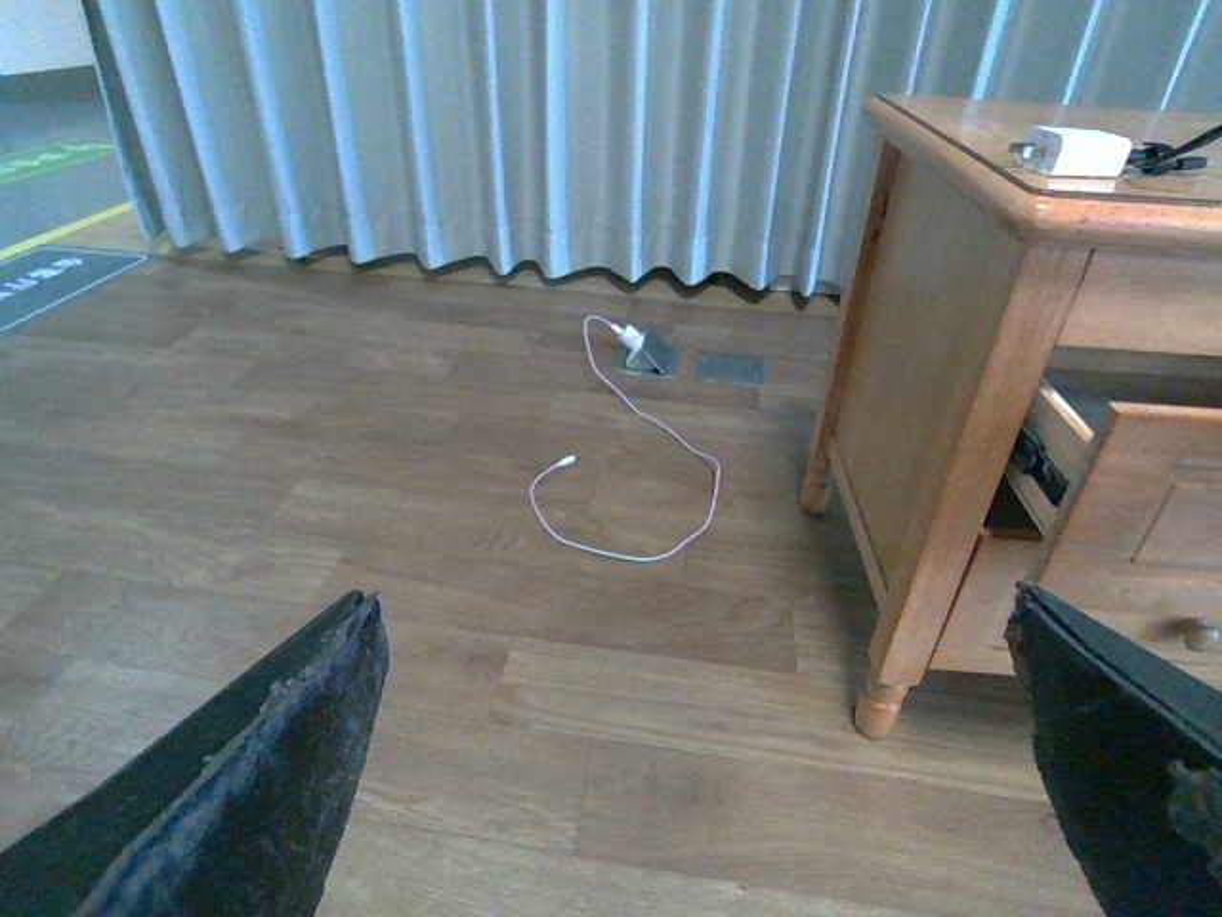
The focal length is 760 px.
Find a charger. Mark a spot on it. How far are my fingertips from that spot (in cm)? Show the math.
Where the fingertips would meet: pixel (678, 629), depth: about 10.2 cm
Charger: pixel (1068, 149), depth: about 44.6 cm
Ahead = object depth - fingertip depth = 44.6 - 10.2 = 34.4 cm
Right of the fingertips: about 26.1 cm
Down from the fingertips: about -21.0 cm
Distance = sqrt(ahead^2 + right^2 + down^2) = sqrt(34.4^2 + 26.1^2 + (-21.0)^2) = 48.0 cm
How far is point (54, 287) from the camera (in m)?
1.597
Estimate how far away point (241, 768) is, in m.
0.069
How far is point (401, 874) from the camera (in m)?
0.608
